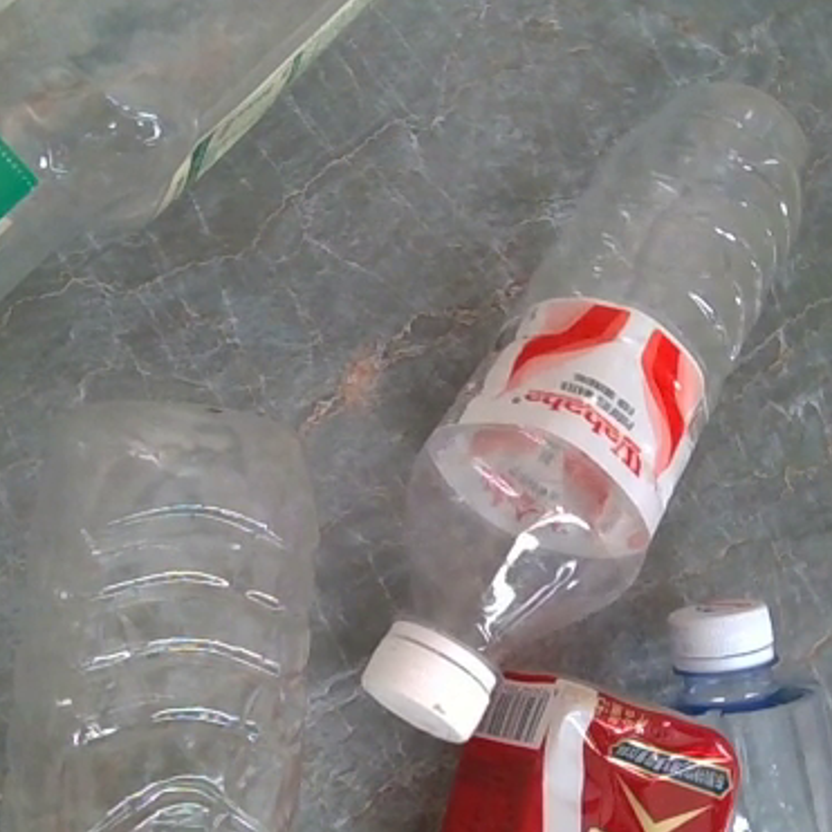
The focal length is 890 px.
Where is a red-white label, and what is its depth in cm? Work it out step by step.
Position in the image: (593, 371)
Endpoints: (510, 343), (691, 448)
Apparent size = √((691 - 510)² + (448 - 343)²) = 209 px
Physical size ≈ 5.8 cm
Distance = focal length · physical size / apparent size = 890 · 5.8 / 209 = 24.7 cm
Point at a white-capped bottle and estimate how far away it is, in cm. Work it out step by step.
Position in the image: (541, 487)
Endpoints: (490, 359), (686, 458)
Apparent size = √((686 - 490)² + (458 - 359)²) = 220 px
Physical size ≈ 6.0 cm
Distance = focal length · physical size / apparent size = 890 · 6.0 / 220 = 24.3 cm
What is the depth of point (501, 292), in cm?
29.4
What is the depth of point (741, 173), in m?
0.266
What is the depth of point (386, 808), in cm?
25.9
